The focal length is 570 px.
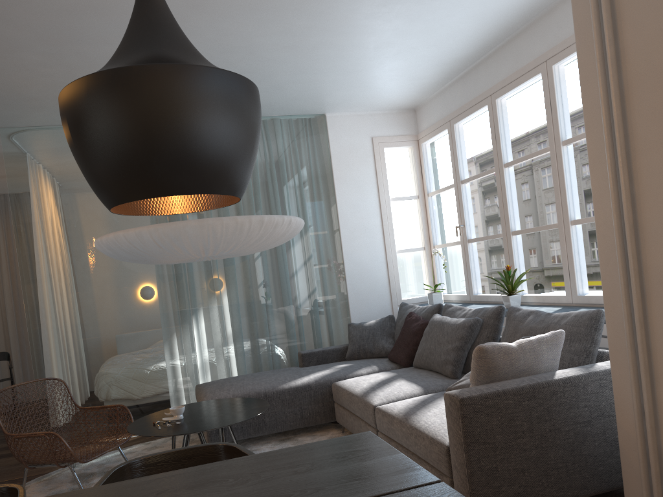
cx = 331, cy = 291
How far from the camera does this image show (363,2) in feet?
11.1

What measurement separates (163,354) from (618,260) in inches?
159

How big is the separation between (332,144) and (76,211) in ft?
7.98

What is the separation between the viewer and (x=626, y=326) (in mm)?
2155

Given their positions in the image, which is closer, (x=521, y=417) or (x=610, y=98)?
(x=610, y=98)

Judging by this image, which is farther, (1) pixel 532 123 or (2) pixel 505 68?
(1) pixel 532 123

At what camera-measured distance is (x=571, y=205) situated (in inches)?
741

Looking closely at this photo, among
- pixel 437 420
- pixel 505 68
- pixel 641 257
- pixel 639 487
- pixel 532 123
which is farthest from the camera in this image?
pixel 532 123

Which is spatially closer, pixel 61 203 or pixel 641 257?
pixel 641 257

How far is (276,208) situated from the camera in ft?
17.9

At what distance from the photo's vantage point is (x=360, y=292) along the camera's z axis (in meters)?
5.68

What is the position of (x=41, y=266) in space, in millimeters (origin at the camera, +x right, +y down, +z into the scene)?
(-2482, -211, 4904)

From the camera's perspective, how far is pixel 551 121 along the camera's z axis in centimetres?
388

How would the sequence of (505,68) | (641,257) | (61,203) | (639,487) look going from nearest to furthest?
1. (641,257)
2. (639,487)
3. (505,68)
4. (61,203)

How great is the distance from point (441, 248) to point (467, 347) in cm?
3625

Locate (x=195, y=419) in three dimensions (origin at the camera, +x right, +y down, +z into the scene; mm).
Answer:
(-802, 754, 3370)

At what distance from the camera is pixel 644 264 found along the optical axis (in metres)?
2.08

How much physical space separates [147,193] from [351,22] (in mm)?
2981

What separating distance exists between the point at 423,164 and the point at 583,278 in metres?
30.4

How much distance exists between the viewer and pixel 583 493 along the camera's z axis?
2545mm

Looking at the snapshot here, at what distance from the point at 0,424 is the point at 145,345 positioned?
151 cm

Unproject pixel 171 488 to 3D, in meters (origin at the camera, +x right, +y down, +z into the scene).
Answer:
(-0.45, 0.56, 1.62)

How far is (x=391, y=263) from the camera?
18.9ft
